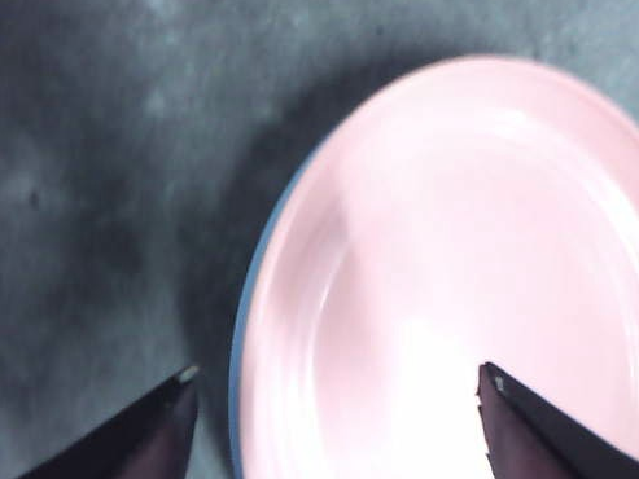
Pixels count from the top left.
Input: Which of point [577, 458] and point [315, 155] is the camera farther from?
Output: Point [315, 155] is the farther one.
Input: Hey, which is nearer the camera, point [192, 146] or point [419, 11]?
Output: The nearer one is point [192, 146].
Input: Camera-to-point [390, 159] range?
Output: It's about 18.5 cm away.
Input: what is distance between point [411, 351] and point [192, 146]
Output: About 9.3 cm.
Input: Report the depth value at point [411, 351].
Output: Roughly 18.8 cm.
